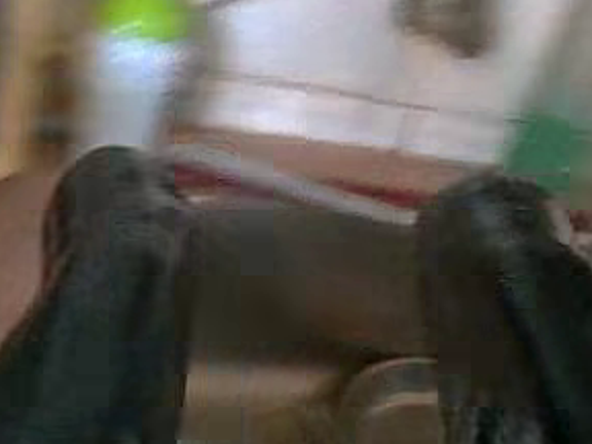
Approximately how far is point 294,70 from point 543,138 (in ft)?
0.616

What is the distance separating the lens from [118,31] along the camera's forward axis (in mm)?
402

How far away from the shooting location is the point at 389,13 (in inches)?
22.11

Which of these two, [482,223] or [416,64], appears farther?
[416,64]

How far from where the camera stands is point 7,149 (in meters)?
0.360

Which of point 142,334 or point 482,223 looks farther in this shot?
point 482,223

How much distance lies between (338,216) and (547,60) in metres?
0.210

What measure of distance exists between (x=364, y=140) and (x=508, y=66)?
0.403 ft

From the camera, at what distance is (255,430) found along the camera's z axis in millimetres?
509

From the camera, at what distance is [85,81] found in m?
0.419

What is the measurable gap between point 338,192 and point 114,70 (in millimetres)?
167

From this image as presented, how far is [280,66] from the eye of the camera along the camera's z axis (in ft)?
1.814

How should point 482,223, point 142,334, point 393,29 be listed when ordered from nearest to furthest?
1. point 142,334
2. point 482,223
3. point 393,29

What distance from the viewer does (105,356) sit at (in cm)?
6.4

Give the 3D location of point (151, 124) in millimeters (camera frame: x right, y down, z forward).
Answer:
(-79, -52, 440)

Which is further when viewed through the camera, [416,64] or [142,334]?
[416,64]

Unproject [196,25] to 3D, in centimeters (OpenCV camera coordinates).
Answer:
(-6.4, -12.4, 51.8)

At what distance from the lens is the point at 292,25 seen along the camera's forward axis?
0.541 metres

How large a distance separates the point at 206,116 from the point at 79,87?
13.3 centimetres

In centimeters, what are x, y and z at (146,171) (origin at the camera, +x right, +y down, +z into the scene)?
(-1.8, -0.6, 9.6)

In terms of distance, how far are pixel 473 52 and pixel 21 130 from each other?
0.939 ft

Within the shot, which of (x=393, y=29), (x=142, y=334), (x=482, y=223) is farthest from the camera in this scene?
(x=393, y=29)

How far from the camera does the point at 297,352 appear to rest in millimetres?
545
